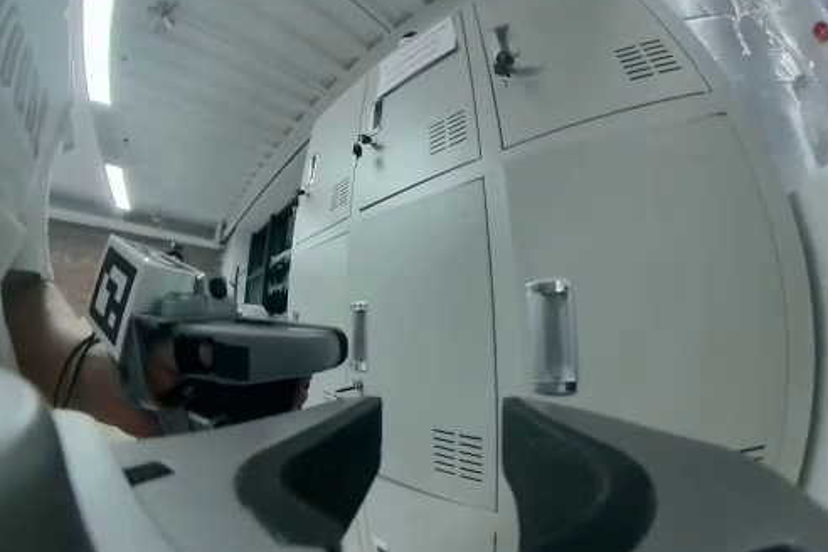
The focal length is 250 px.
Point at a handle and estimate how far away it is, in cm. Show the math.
Pixel: (551, 337)
Opposite edges: (530, 339), (574, 336)
Span in pixels = sqrt((574 - 530)^2 + (339 - 336)^2) = 44 px
Actual span: about 4.2 cm
Depth = focal length * actual span / span in pixels = 250 * 4.2 / 44 = 23.9 cm
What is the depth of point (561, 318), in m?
0.225
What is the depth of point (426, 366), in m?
0.315
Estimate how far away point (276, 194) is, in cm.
255.8
